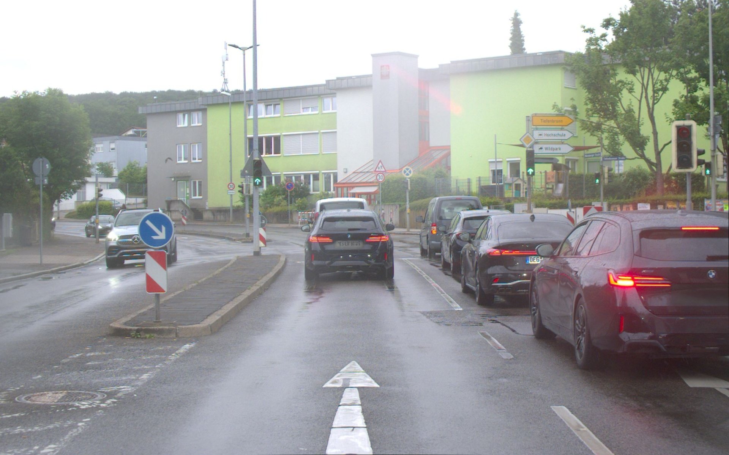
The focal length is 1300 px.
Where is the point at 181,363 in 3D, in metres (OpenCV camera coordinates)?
(-1.72, 1.33, 12.39)

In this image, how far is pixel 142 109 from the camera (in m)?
15.5

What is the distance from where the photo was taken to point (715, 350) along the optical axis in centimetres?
1109

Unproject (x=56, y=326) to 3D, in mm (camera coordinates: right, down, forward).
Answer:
(-3570, 1207, 15218)

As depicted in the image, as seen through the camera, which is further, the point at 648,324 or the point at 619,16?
the point at 619,16

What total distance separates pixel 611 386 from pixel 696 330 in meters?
0.88

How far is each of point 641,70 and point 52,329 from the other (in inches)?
2380

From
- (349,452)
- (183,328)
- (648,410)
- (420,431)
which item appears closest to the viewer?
(349,452)

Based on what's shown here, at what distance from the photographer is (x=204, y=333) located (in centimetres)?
1528

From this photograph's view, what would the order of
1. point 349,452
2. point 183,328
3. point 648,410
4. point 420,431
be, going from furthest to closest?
1. point 183,328
2. point 648,410
3. point 420,431
4. point 349,452

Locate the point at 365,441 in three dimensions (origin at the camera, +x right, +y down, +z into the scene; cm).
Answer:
(2, 140, 840)

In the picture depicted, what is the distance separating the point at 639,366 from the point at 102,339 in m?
6.73

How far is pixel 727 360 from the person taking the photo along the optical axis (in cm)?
1127

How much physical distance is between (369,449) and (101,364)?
202 inches

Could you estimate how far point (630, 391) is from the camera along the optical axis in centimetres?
1114

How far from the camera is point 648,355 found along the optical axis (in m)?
11.2

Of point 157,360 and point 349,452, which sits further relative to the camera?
point 157,360

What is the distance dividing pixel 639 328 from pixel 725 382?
36.1 inches

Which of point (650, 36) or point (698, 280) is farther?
point (650, 36)

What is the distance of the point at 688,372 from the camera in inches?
449

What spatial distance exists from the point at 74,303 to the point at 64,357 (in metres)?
2.30

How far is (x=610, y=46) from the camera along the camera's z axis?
70.0m

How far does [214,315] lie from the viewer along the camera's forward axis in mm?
15562
